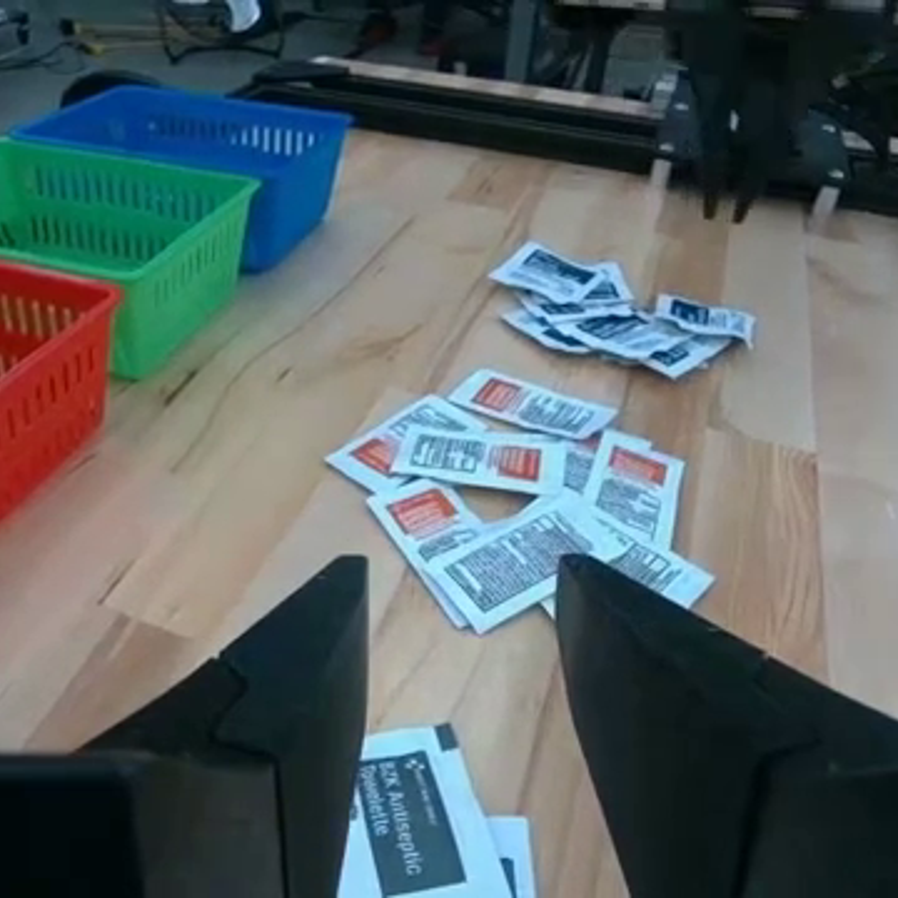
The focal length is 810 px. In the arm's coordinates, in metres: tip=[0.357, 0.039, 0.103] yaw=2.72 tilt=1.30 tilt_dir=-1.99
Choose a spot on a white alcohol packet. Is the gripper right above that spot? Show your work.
White alcohol packet: at (502, 397)
Going straight down, the gripper lands: below the image
Gap right in the image ≈ 0.035 m
Gap up in the image ≈ 0.216 m
Image right, in the arm's axes = (cos(yaw), sin(yaw)) = (cos(2.72), sin(2.72)) = (-0.912, 0.409)
Image up, in the arm's axes = (-sin(yaw), cos(yaw)) = (-0.409, -0.912)
Move = gap right × image right + gap up × image up = 0.035 × (-0.912, 0.409) + 0.216 × (-0.409, -0.912) = (-0.120, -0.183) m
New position = tip + move = (0.357, 0.039) + (-0.120, -0.183) = (0.237, -0.144) m
Length of the move = √((-0.120)² + (-0.183)²) = 0.219 m
Lined up (within 0.02 m)? 0.219 ≥ 0.02, so no
